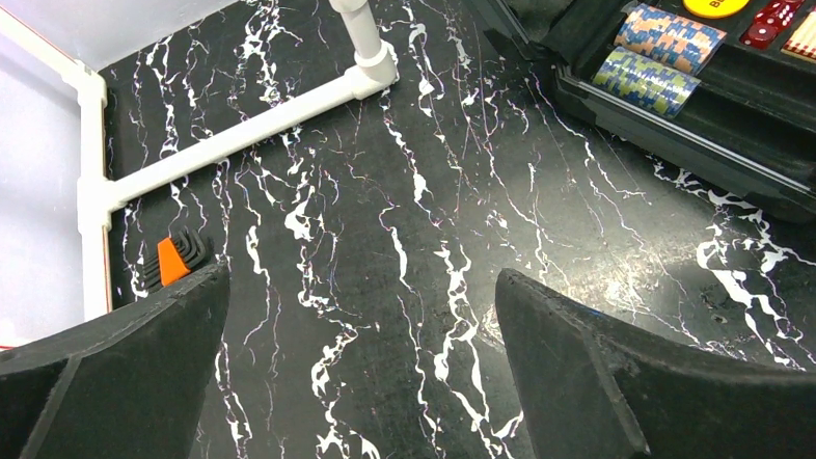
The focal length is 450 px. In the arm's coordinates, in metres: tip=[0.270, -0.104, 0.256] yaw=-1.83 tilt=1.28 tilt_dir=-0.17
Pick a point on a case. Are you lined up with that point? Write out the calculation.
Case: pixel (737, 136)
Spot straight below the gripper: (451, 352)
Offset right in the picture: about 0.230 m
Offset up in the picture: about 0.149 m
Picture right, in the arm's axes = (cos(yaw), sin(yaw)) = (cos(-1.83), sin(-1.83)) = (-0.256, -0.967)
Picture up, in the arm's axes = (-sin(yaw), cos(yaw)) = (0.967, -0.256)
Move = offset right * picture right + offset up * picture up = 0.230 * (-0.256, -0.967) + 0.149 * (0.967, -0.256) = (0.085, -0.261) m
Target = tip + move = (0.270, -0.104) + (0.085, -0.261) = (0.355, -0.365) m
Distance to move = sqrt(0.085^2 + (-0.261)^2) = 0.274 m
Lined up (within 0.02 m)? 0.274 >= 0.02, so no
